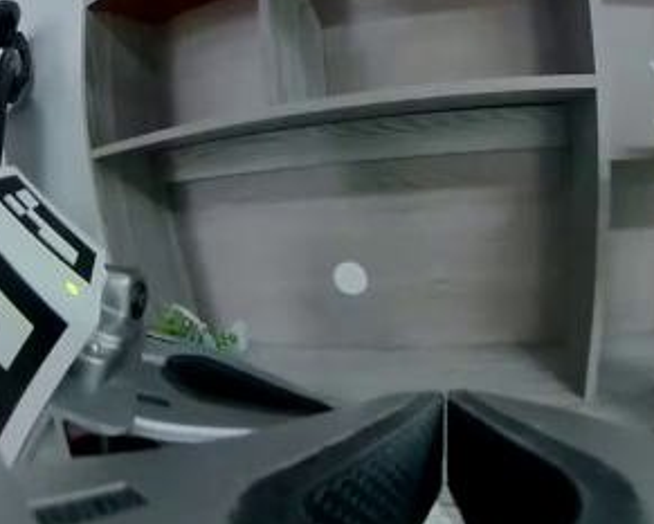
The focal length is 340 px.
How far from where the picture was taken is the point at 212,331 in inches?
25.38

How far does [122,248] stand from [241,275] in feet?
0.601

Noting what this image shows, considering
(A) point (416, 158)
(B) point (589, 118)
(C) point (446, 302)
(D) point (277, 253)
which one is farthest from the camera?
(D) point (277, 253)

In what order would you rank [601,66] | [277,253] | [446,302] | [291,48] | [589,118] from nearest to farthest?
[601,66] < [589,118] < [291,48] < [446,302] < [277,253]

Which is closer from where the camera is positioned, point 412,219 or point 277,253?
point 412,219

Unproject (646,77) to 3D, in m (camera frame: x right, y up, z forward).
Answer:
(0.367, 0.222, 0.249)

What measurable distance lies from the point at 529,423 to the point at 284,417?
0.384 ft

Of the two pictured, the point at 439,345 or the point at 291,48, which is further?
the point at 439,345

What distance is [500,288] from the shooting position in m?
0.415

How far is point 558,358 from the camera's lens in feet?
1.209

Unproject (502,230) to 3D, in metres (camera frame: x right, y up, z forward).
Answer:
(0.220, 0.038, 0.389)

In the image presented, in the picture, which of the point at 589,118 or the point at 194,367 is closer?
the point at 194,367

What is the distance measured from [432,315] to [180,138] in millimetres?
397

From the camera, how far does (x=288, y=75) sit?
13.16 inches

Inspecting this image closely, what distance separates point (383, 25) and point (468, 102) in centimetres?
17.3

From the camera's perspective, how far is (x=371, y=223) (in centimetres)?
45.6

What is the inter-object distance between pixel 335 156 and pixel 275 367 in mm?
320

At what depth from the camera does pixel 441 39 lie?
34.2cm

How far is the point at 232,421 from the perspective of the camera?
14.3 cm

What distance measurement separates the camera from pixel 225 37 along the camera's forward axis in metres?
0.452

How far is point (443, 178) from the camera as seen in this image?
0.396 meters

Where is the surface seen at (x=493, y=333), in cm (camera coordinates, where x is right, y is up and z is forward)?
(23.0, -10.9, 44.1)

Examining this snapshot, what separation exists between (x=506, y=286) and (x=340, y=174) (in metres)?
0.272
